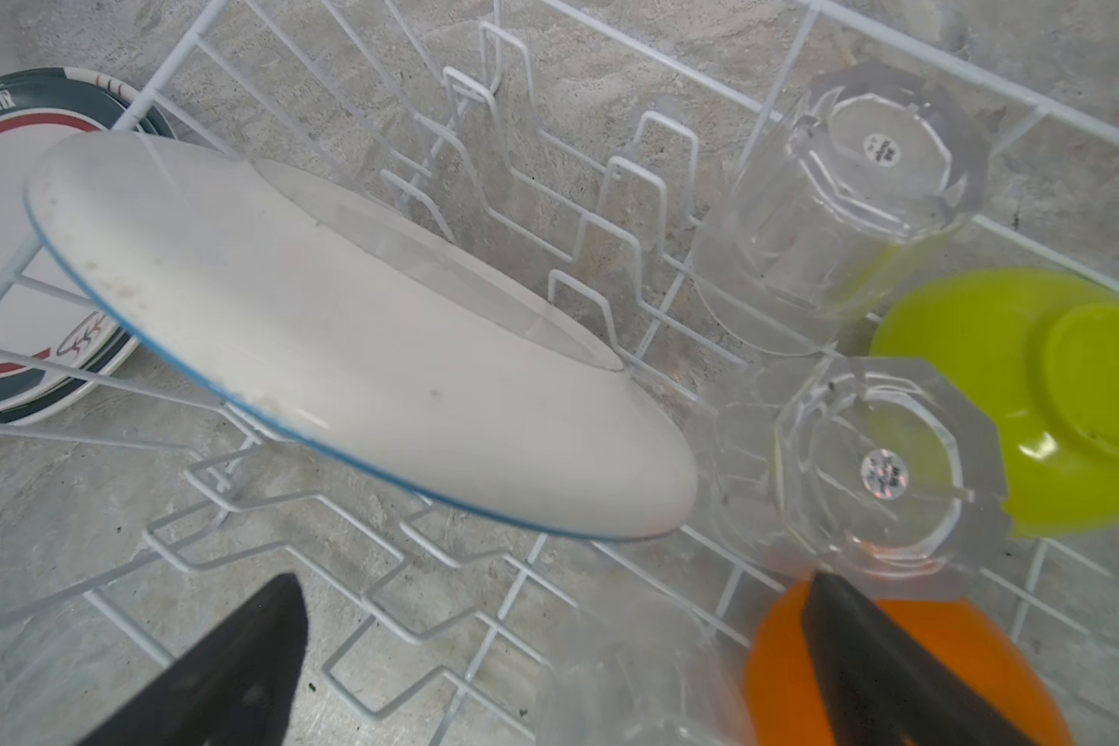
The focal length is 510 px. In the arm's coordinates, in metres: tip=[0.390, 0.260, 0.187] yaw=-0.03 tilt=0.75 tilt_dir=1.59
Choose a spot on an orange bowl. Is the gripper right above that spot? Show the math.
Orange bowl: pixel (979, 649)
Spot straight below the gripper: (564, 519)
Error right in the picture: about 0.142 m
Error up in the picture: about -0.033 m
Picture right, in the arm's axes = (cos(yaw), sin(yaw)) = (cos(-0.03), sin(-0.03)) = (1.000, -0.030)
Picture up, in the arm's axes = (-sin(yaw), cos(yaw)) = (0.030, 1.000)
Move = error right * picture right + error up * picture up = 0.142 * (1.000, -0.030) + (-0.033) * (0.030, 1.000) = (0.141, -0.037) m
New position = tip + move = (0.390, 0.260) + (0.141, -0.037) = (0.531, 0.223) m
Distance to move = sqrt(0.141^2 + (-0.037)^2) = 0.146 m
Lined up (within 0.02 m)? 0.146 >= 0.02, so no
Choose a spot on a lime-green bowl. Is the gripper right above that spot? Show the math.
Lime-green bowl: pixel (1050, 398)
Spot straight below the gripper: (564, 519)
Error right in the picture: about 0.173 m
Error up in the picture: about 0.044 m
Picture right, in the arm's axes = (cos(yaw), sin(yaw)) = (cos(-0.03), sin(-0.03)) = (1.000, -0.030)
Picture up, in the arm's axes = (-sin(yaw), cos(yaw)) = (0.030, 1.000)
Move = error right * picture right + error up * picture up = 0.173 * (1.000, -0.030) + 0.044 * (0.030, 1.000) = (0.174, 0.039) m
New position = tip + move = (0.390, 0.260) + (0.174, 0.039) = (0.564, 0.299) m
Distance to move = sqrt(0.174^2 + 0.039^2) = 0.178 m
Lined up (within 0.02 m)? 0.178 >= 0.02, so no
